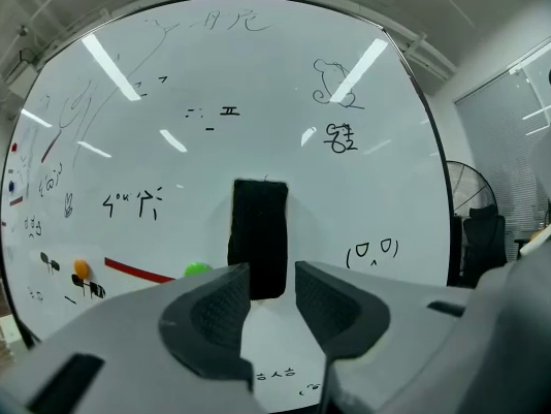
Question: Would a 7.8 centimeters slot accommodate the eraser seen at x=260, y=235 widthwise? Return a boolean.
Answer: True

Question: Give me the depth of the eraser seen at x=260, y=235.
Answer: It's roughly 0.130 meters from the lens.

